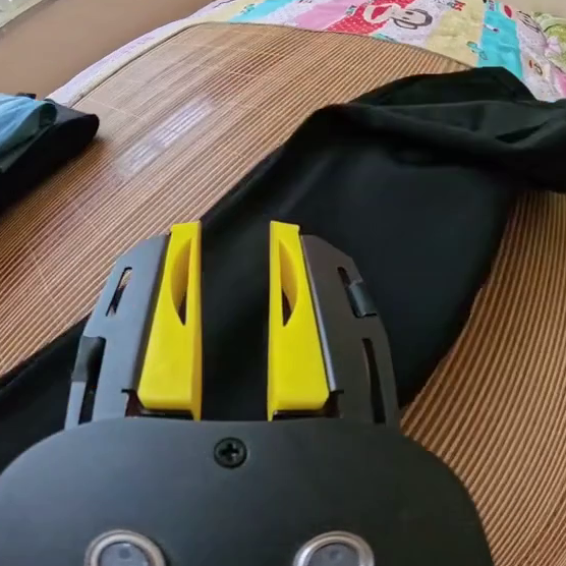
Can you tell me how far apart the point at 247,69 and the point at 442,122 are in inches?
13.43

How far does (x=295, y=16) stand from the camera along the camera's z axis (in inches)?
20.37

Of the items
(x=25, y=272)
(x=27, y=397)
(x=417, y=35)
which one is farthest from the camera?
(x=417, y=35)

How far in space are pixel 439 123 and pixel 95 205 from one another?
0.44 metres

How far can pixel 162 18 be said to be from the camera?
0.91 meters

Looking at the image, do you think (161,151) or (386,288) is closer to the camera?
(386,288)

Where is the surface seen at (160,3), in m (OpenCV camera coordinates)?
(-0.542, -1.353, 0.847)

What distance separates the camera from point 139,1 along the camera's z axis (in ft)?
2.54

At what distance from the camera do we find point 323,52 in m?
0.41

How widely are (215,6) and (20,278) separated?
41.55 inches

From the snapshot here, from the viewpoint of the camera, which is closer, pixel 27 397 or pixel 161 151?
pixel 27 397

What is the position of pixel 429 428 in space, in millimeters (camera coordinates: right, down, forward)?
(107, 105, 182)

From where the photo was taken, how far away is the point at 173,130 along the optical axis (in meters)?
0.35

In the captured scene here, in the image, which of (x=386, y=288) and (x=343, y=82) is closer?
(x=386, y=288)

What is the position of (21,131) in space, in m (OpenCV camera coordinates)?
(-0.385, -0.215, 0.260)

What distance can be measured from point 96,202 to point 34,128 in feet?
0.60

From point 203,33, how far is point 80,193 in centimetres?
58.2

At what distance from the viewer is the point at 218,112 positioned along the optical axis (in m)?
0.36

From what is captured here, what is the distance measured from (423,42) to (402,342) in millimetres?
585

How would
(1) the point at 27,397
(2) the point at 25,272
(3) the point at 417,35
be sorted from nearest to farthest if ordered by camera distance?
(1) the point at 27,397, (2) the point at 25,272, (3) the point at 417,35

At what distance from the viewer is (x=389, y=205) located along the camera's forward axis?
246mm

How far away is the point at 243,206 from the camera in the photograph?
0.26 meters

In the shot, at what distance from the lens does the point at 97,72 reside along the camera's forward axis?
1.724 feet
